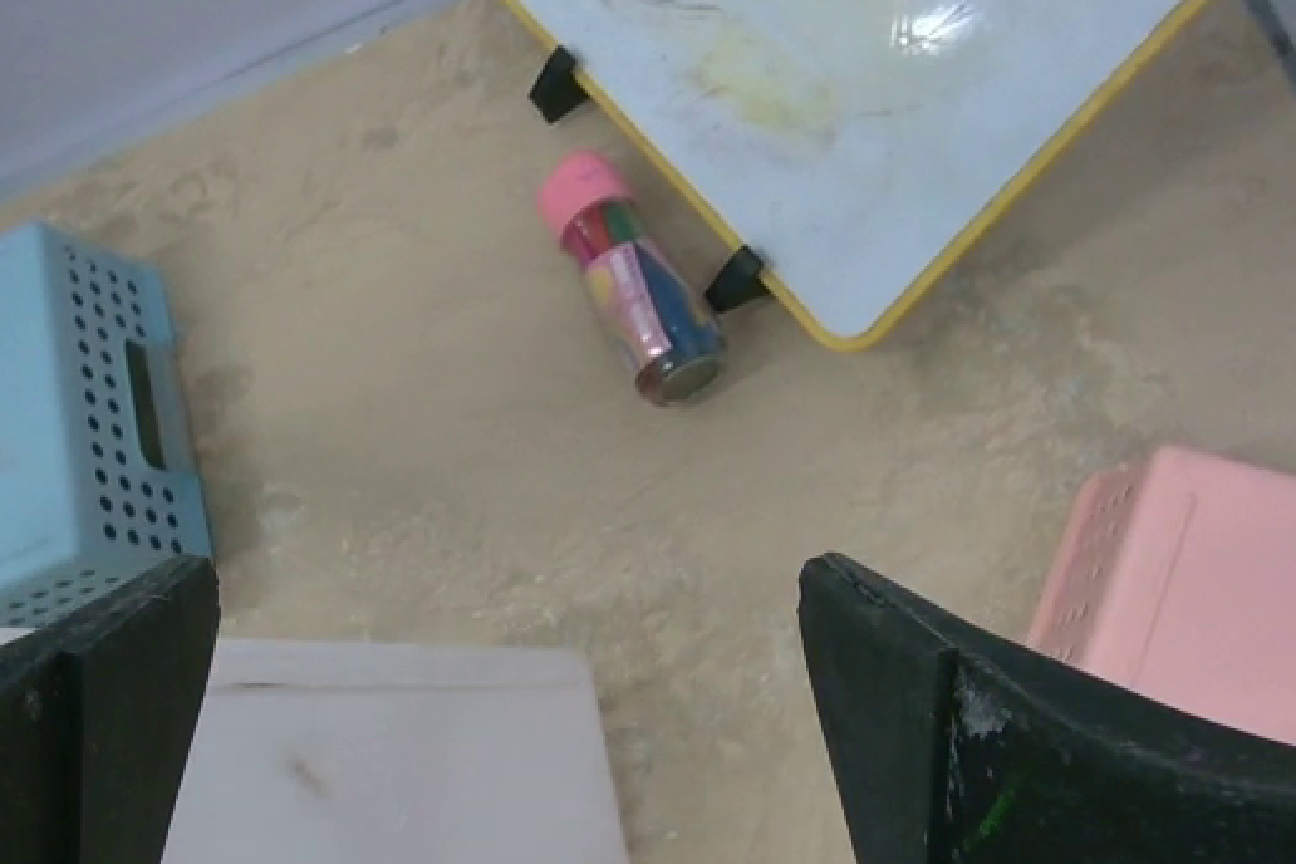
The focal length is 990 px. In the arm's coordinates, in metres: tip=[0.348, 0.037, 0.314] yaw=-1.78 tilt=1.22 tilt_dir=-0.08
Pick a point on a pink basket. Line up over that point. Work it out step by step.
Pink basket: at (1169, 596)
Going straight down, the gripper lands at: (746, 709)
Error right in the image ≈ 0.143 m
Error up in the image ≈ 0.025 m
Image right, in the arm's axes = (cos(yaw), sin(yaw)) = (cos(-1.78), sin(-1.78)) = (-0.208, -0.978)
Image up, in the arm's axes = (-sin(yaw), cos(yaw)) = (0.978, -0.208)
Move = error right × image right + error up × image up = 0.143 × (-0.208, -0.978) + 0.025 × (0.978, -0.208) = (-0.005, -0.145) m
Target = tip + move = (0.348, 0.037) + (-0.005, -0.145) = (0.343, -0.108) m
Distance to move = √((-0.005)² + (-0.145)²) = 0.145 m
Already lined up (within 0.02 m)? 0.145 ≥ 0.02, so no
